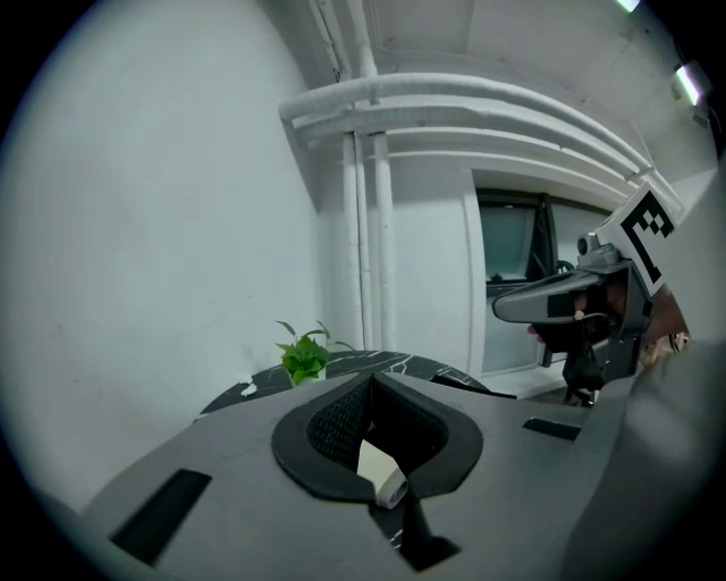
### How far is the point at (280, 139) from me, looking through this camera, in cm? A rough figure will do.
Close to 68 cm.

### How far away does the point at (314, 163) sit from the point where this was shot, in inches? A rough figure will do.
I'd estimate 42 in.

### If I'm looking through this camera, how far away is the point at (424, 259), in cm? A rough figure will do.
Close to 105 cm.

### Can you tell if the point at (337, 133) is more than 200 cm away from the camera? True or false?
False

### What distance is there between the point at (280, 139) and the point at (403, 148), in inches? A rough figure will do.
32 in

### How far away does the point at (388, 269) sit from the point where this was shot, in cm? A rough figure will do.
90 cm, roughly.

